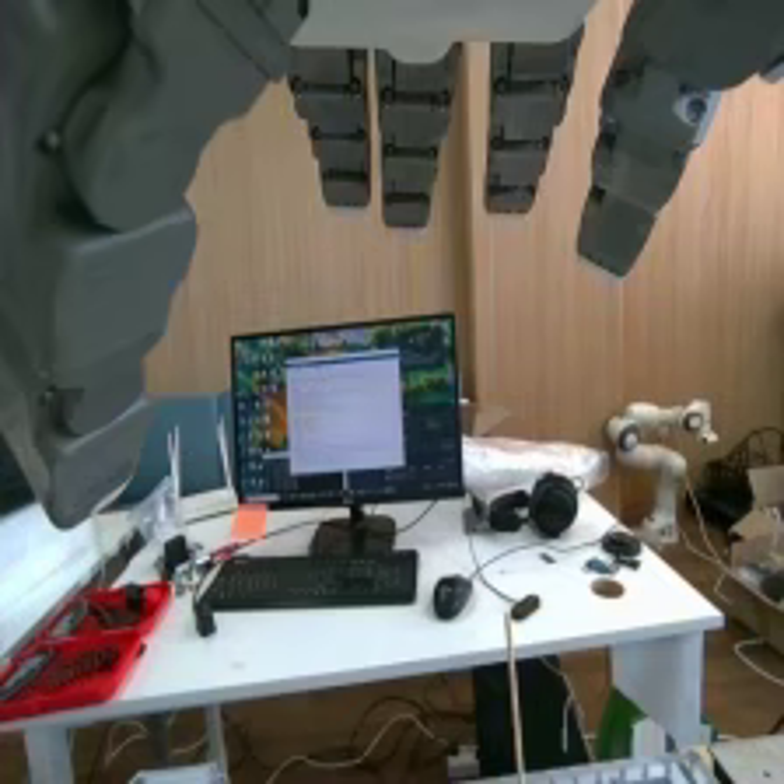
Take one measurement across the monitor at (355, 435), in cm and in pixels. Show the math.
Physical size ≈ 53.7 cm
Endpoints: (237, 441), (461, 430)
Size in the image = sqrt((461 - 237)^2 + (441 - 430)^2) = 224 px
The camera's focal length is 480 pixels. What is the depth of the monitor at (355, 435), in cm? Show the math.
Depth = focal length * physical size / size in the image = 480 * 53.7 / 224 = 115.1 cm
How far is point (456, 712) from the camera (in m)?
1.716
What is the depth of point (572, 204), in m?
2.632
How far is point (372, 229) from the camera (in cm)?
275.6
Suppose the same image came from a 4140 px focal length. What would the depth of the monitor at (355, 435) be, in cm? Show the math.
Depth = focal length * physical size / size in the image = 4140 * 53.7 / 224 = 992.5 cm
